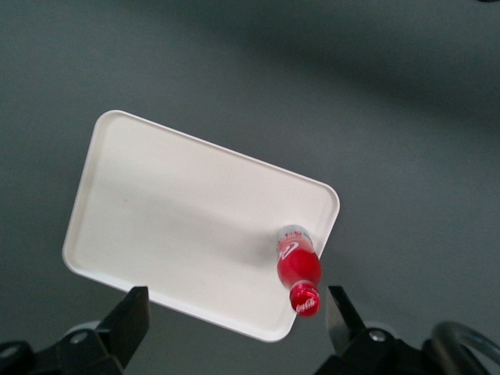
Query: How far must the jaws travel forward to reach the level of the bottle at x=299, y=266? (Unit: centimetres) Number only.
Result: 16.6
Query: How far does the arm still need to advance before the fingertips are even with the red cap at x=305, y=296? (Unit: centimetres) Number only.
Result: 12.2
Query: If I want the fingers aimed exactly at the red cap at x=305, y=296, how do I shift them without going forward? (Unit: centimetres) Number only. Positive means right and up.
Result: [+5.8, -6.5]
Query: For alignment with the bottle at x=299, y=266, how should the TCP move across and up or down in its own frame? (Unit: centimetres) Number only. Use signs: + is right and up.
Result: [+5.9, -5.3]
